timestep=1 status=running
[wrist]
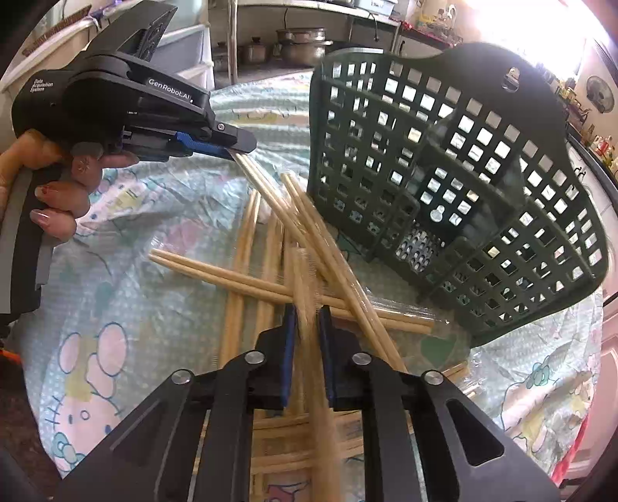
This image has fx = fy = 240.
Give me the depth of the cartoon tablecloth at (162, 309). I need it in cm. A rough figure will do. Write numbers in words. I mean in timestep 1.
thirteen centimetres
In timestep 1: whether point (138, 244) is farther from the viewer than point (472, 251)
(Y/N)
Y
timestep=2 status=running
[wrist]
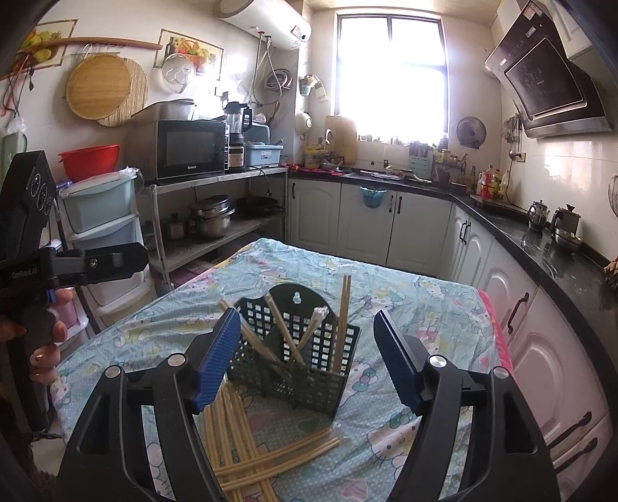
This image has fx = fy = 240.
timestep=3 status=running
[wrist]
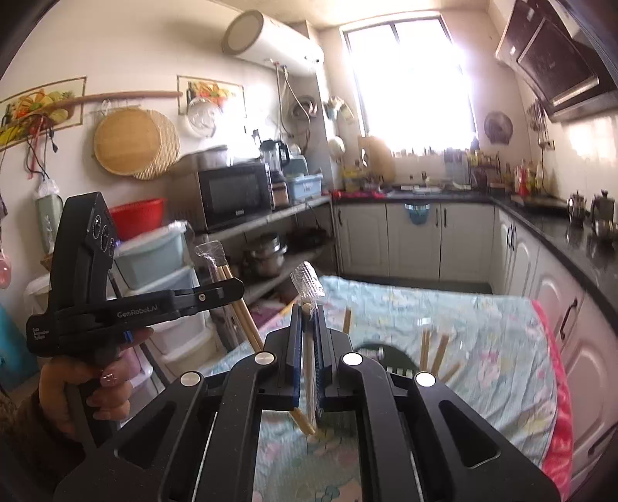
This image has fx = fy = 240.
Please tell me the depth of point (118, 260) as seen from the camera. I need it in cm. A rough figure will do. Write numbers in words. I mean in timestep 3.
sixty-six centimetres
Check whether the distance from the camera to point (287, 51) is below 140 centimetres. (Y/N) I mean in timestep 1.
Y
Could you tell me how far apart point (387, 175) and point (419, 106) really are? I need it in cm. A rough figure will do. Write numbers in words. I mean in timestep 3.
eighty centimetres
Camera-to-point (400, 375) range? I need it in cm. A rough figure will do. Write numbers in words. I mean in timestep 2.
eight centimetres
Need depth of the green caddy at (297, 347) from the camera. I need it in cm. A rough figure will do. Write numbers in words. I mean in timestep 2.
twenty-five centimetres
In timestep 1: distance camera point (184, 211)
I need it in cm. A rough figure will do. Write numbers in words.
seventeen centimetres
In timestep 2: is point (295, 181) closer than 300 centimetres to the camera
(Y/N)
Y
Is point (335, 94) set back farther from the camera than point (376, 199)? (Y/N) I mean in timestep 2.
Y
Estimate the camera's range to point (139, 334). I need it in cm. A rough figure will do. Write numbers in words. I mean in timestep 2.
thirty-eight centimetres
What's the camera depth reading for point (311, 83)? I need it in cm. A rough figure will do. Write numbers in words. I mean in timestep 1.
ten centimetres
